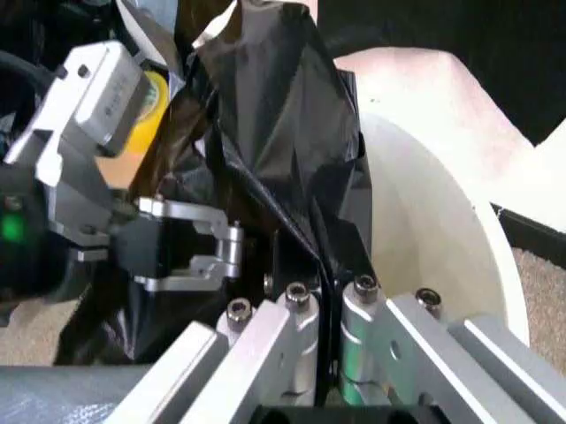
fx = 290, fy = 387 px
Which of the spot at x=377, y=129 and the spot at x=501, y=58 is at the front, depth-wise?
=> The spot at x=377, y=129, I think.
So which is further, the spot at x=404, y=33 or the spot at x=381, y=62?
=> The spot at x=381, y=62 is further.
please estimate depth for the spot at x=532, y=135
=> That's 27.7 cm.
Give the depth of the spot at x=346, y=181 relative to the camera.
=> Somewhere near 13.6 cm.
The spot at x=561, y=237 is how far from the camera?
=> I'd estimate 38.7 cm.
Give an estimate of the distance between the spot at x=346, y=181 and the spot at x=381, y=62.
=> 29.3 cm or so.
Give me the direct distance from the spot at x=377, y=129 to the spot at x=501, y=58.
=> approx 15.4 cm
